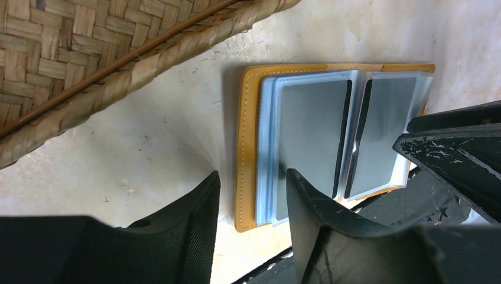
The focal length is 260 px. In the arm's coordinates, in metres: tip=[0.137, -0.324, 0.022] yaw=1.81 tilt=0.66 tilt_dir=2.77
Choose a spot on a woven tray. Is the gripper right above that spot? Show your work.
Woven tray: at (75, 42)
Where the gripper would land: (253, 174)
Error right in the image ≈ -0.076 m
Error up in the image ≈ 0.071 m
Image right, in the arm's axes = (cos(yaw), sin(yaw)) = (cos(1.81), sin(1.81)) = (-0.237, 0.972)
Image up, in the arm's axes = (-sin(yaw), cos(yaw)) = (-0.972, -0.237)
Move = error right × image right + error up × image up = -0.076 × (-0.237, 0.972) + 0.071 × (-0.972, -0.237) = (-0.051, -0.091) m
New position = tip + move = (0.137, -0.324) + (-0.051, -0.091) = (0.086, -0.415) m
Length of the move = √((-0.051)² + (-0.091)²) = 0.104 m
Lined up (within 0.02 m)? 0.104 ≥ 0.02, so no
